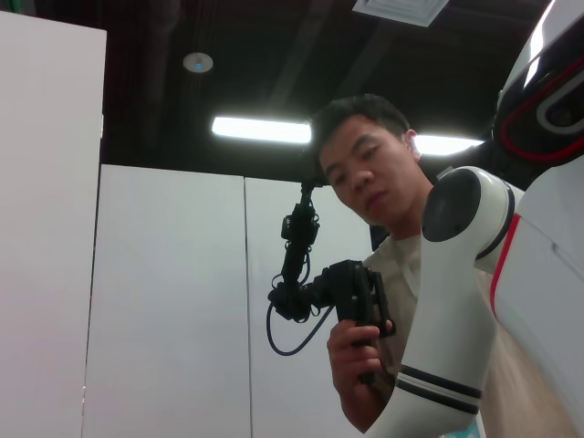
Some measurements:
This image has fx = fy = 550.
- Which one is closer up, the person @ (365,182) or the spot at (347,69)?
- the person @ (365,182)
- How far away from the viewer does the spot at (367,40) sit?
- approximately 341 cm
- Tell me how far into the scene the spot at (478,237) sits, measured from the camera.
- approximately 46 cm
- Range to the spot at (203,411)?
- approximately 122 cm
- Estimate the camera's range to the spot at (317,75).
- approximately 370 cm
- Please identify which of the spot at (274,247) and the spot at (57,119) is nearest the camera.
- the spot at (57,119)
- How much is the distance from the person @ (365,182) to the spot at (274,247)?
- approximately 59 cm
